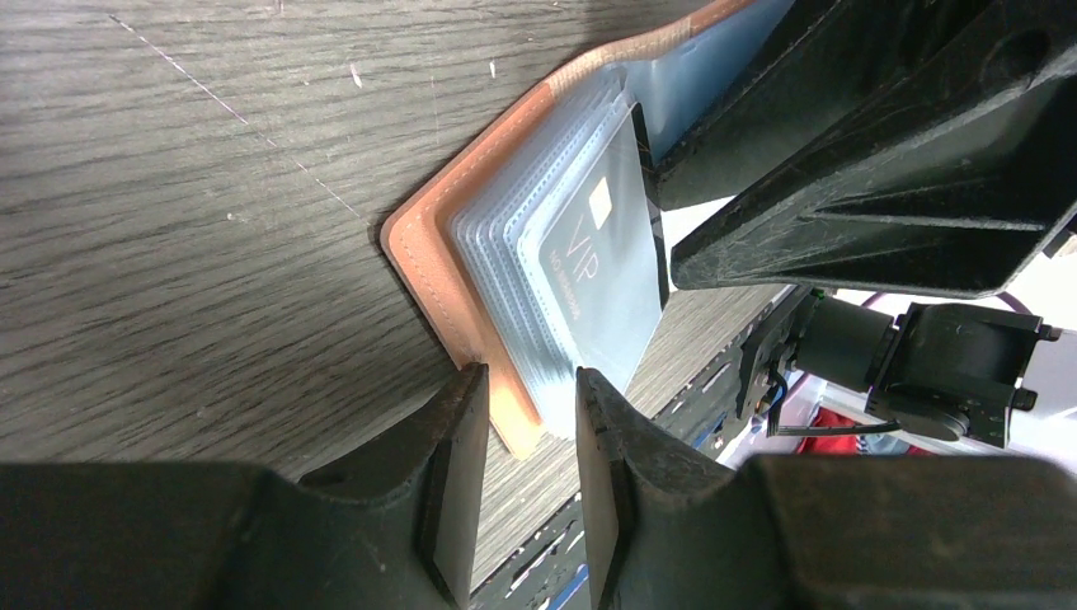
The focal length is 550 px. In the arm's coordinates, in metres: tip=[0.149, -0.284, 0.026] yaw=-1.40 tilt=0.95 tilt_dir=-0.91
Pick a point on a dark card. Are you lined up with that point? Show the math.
Dark card: pixel (597, 273)
Where the gripper would land if lowered straight down: (529, 374)
Error right in the image ≈ 0.018 m
Error up in the image ≈ 0.026 m
Image right, in the arm's axes = (cos(yaw), sin(yaw)) = (cos(-1.40), sin(-1.40)) = (0.170, -0.985)
Image up, in the arm's axes = (-sin(yaw), cos(yaw)) = (0.985, 0.170)
Move = error right · image right + error up · image up = 0.018 · (0.170, -0.985) + 0.026 · (0.985, 0.170) = (0.029, -0.013) m
Target = tip + move = (0.149, -0.284) + (0.029, -0.013) = (0.178, -0.297) m
Distance to move = √(0.029² + (-0.013)²) = 0.032 m
Lined up (within 0.02 m)? 0.032 ≥ 0.02, so no
